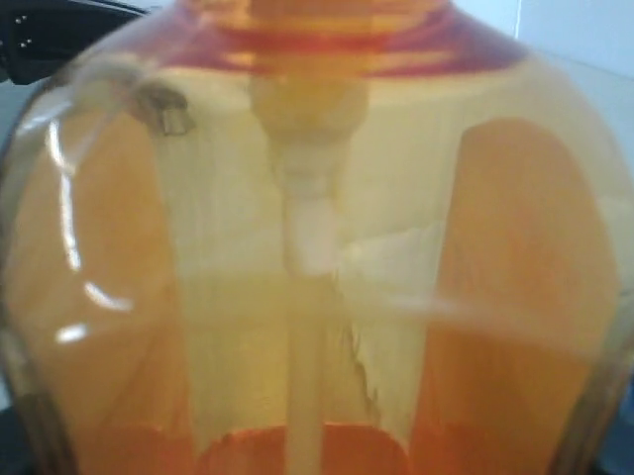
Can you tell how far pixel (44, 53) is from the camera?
10.0in
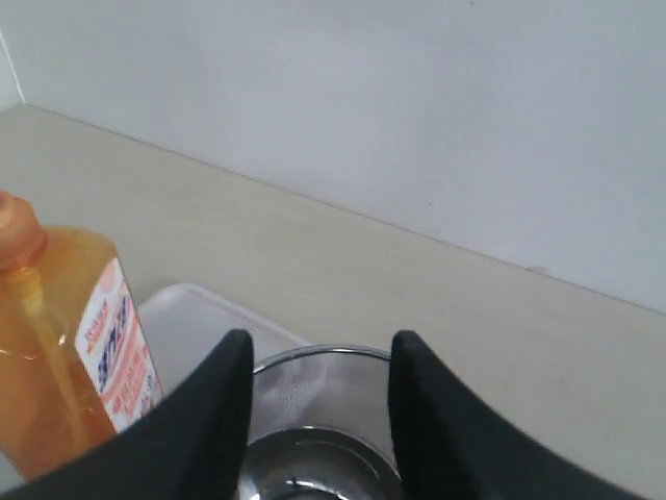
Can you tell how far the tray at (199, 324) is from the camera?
19.4in
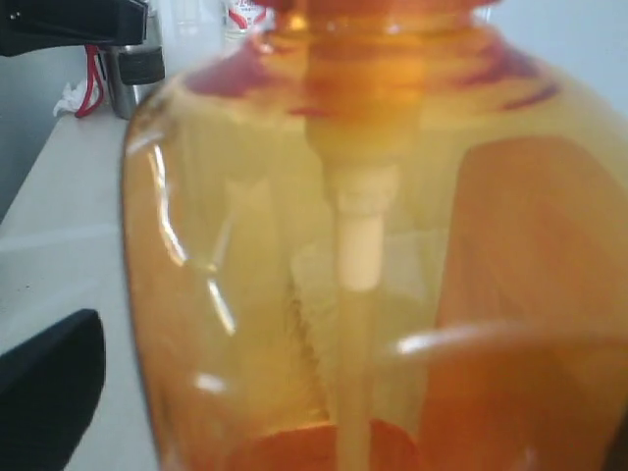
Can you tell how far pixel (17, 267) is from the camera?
15.1in
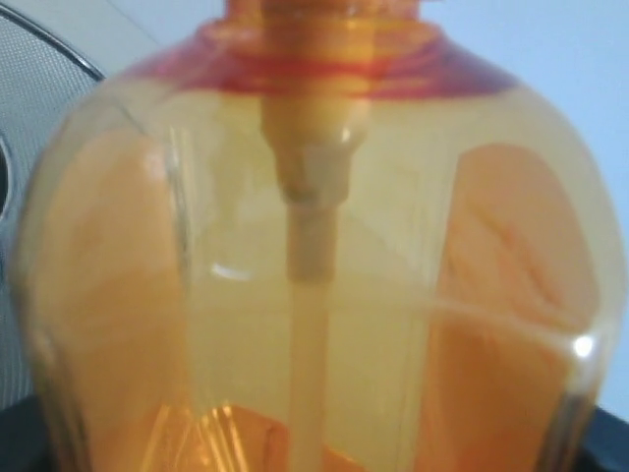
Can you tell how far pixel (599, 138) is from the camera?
15.9in
